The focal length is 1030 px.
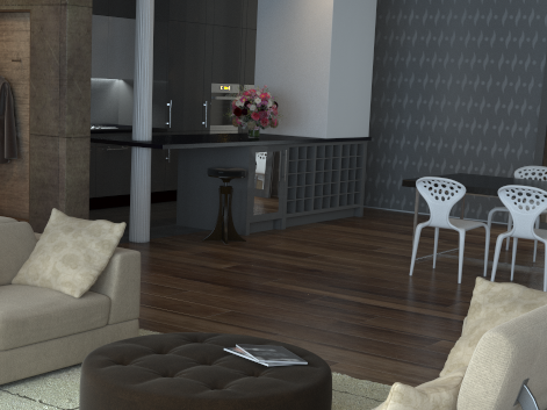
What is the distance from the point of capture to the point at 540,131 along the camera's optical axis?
38.0 ft

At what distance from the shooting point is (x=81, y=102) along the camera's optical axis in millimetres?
8134

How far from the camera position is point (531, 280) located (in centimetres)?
849

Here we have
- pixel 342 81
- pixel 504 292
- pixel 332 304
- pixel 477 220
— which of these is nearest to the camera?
pixel 504 292

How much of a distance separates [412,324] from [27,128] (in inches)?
144

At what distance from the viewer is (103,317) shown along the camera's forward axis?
536 centimetres

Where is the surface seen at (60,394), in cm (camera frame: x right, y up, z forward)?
(-101, -90, 482)

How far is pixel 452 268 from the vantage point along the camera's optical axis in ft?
29.1

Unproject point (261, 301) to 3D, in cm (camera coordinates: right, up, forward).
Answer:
(-8, -68, 719)

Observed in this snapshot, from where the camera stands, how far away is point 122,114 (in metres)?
12.9

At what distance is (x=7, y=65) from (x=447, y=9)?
228 inches

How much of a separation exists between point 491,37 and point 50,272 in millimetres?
7913

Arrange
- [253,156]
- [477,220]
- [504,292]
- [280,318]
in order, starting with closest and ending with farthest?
1. [504,292]
2. [280,318]
3. [253,156]
4. [477,220]

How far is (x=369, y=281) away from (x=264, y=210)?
256 cm

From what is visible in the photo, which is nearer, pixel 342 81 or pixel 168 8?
pixel 342 81

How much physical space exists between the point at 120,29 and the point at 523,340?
33.7 ft

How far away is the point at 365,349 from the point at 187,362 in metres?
1.99

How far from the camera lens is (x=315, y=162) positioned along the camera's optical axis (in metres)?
11.2

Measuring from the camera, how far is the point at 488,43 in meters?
12.0

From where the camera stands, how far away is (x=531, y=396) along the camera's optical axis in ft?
8.62

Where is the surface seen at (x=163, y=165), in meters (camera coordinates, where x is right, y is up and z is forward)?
(-1.34, 0.48, 12.50)

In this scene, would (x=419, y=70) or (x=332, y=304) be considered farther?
(x=419, y=70)

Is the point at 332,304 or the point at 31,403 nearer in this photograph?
the point at 31,403
